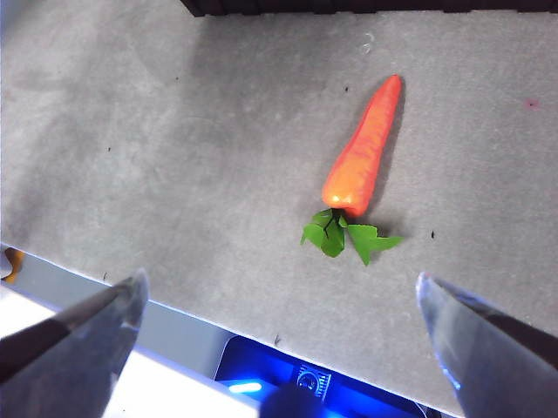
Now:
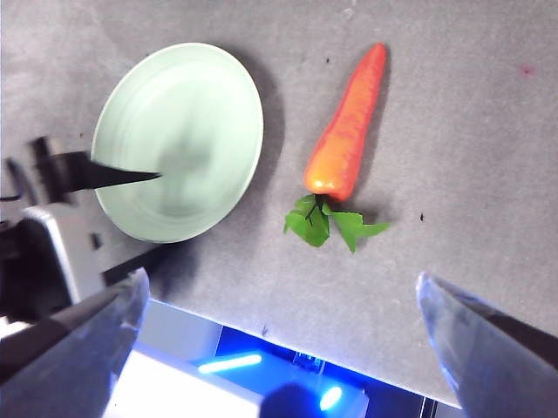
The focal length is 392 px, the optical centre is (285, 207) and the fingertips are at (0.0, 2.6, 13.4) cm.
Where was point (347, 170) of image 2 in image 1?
[363, 187]
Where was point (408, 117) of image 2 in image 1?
[421, 141]
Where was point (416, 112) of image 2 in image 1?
[428, 138]
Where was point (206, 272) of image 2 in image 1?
[222, 281]
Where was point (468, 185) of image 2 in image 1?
[477, 206]
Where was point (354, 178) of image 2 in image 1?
[369, 196]
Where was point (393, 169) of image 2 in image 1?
[406, 189]
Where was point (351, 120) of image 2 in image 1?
[368, 142]
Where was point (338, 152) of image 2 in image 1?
[355, 170]
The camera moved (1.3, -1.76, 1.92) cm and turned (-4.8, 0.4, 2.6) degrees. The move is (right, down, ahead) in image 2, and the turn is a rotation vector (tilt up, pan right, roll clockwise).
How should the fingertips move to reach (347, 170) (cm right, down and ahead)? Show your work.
Match in image 1: (363, 187)
Lens distortion: small
With the camera's turn undone = (363, 187) rotated by (4.8, -0.4, -2.6) degrees = (359, 150)
Parallax in y = 150 - 170 = -20 px
Pixels from centre = 150 - 207 = -57 px
Depth = (focal length * move down - pixels from centre * move ahead) / parallax = (392 * (-1.76) - (-57) * 1.92) / (-20) = (-689.92 - (-109.44)) / (-20) = -580.48 / (-20) = 29.0 cm
Right of the camera = (x - centre x) * depth / focal length = (347 - 285) * 29.0 / 392 = 4.6 cm
Down from the camera = (y - centre y) * depth / focal length = (170 - 207) * 29.0 / 392 = -2.7 cm
From the fingertips = (right, down, depth) - fingertips = (4.6, -2.7, 29.0) - (0.0, 2.6, 13.4) = (4.6, -5.3, 15.6) cm
Is that point where the fingertips would close? no
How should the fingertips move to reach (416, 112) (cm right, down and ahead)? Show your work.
Match in image 1: (428, 138)
Lens distortion: small
With the camera's turn undone = (428, 138) rotated by (4.8, -0.4, -2.6) degrees = (424, 97)
Parallax in y = 97 - 112 = -15 px
Pixels from centre = 97 - 207 = -110 px
Depth = (focal length * move down - pixels from centre * move ahead) / parallax = (392 * (-1.76) - (-110) * 1.92) / (-15) = (-689.92 - (-211.2)) / (-15) = -478.72 / (-15) = 31.9 cm
Right of the camera ~ 10.5 cm
Down from the camera ~ -7.7 cm
From the fingertips = (right, down, depth) - fingertips = (10.5, -7.7, 31.9) - (0.0, 2.6, 13.4) = (10.5, -10.3, 18.5) cm
Is that point where the fingertips would close? no
